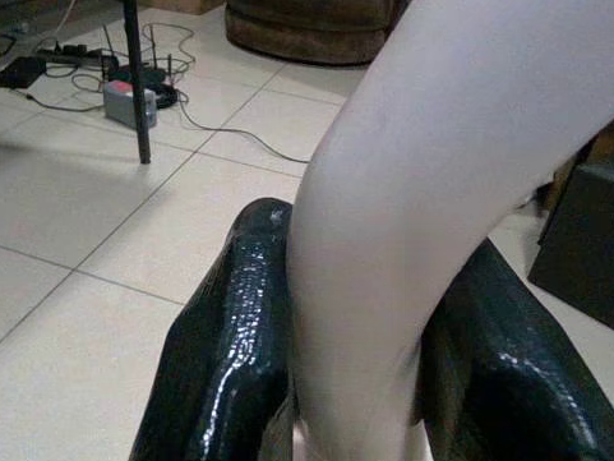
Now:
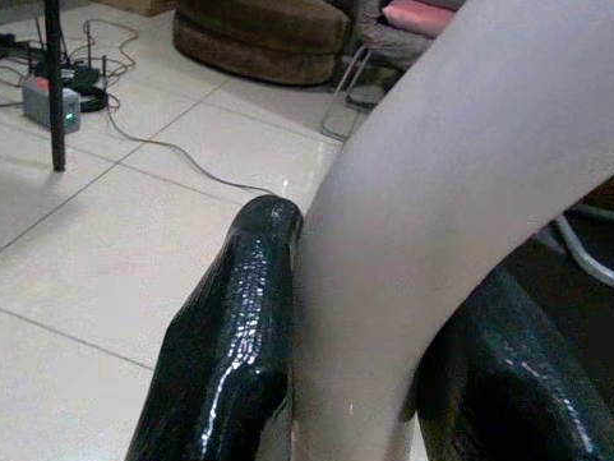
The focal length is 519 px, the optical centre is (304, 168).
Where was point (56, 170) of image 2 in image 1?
[143, 162]
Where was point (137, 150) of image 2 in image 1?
[210, 138]
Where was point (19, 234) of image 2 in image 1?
[122, 221]
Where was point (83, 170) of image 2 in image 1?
[166, 161]
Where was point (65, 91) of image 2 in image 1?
[145, 89]
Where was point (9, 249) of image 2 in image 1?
[116, 234]
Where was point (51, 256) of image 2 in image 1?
[153, 237]
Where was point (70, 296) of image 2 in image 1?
[176, 271]
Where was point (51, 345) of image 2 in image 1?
[167, 313]
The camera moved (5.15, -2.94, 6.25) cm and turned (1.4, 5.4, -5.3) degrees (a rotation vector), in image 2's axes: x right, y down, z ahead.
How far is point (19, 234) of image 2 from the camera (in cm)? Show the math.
Match in image 1: (122, 221)
Lens distortion: small
Corrected for the turn = (122, 221) rotated by (-1.4, -5.4, 5.3) degrees = (60, 216)
Disparity in x = 60 − 19 = 41 px
Pixels from centre = 60 − 304 = -244 px
Depth = (focal length × move right − pixels from centre × move ahead) / disparity = (519 × 5.15 − (-244) × 6.25) / 41 = (2672.85 − (-1525)) / 41 = 4197.85 / 41 = 102.4 cm
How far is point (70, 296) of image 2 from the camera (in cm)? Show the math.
Match in image 1: (176, 271)
Lens distortion: small
Corrected for the turn = (176, 271) rotated by (-1.4, -5.4, 5.3) degrees = (112, 272)
Disparity in x = 112 − 70 = 42 px
Pixels from centre = 112 − 304 = -192 px
Depth = (focal length × move right − pixels from centre × move ahead) / disparity = (519 × 5.15 − (-192) × 6.25) / 42 = (2672.85 − (-1200)) / 42 = 3872.85 / 42 = 92.2 cm
